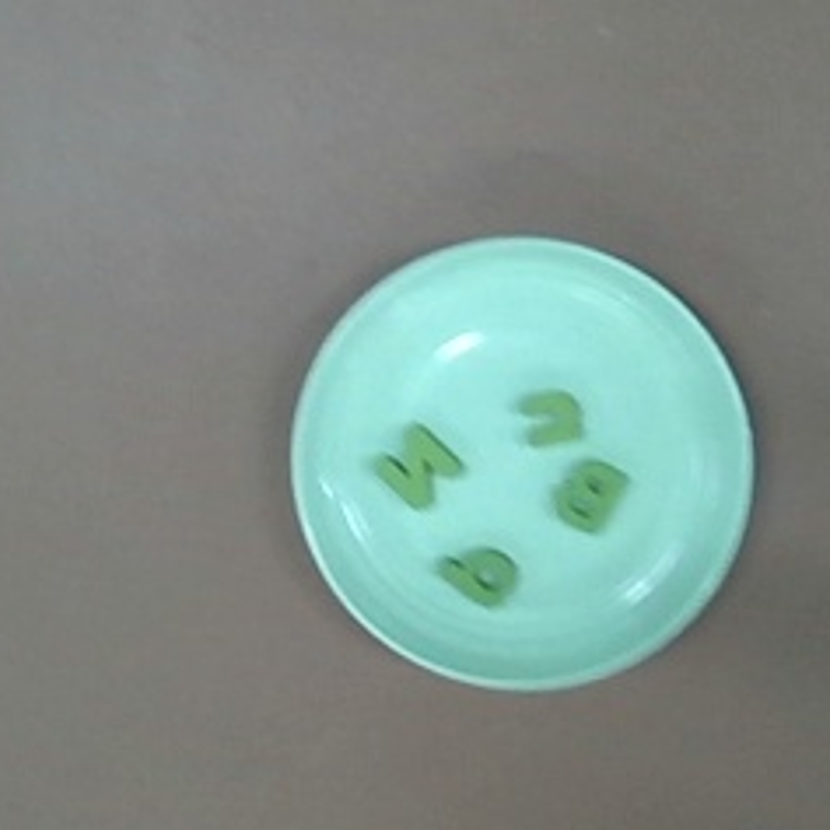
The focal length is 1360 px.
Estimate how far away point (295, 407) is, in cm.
62.7
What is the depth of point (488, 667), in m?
0.612
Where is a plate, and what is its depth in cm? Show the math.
Location: (523, 436)
Edges: (292, 464), (751, 464)
Span in pixels = 751 - 292 = 459 px
Actual span ≈ 20.1 cm
Depth = focal length · actual span / span in pixels = 1360 · 20.1 / 459 = 59.6 cm
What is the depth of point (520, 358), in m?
0.609
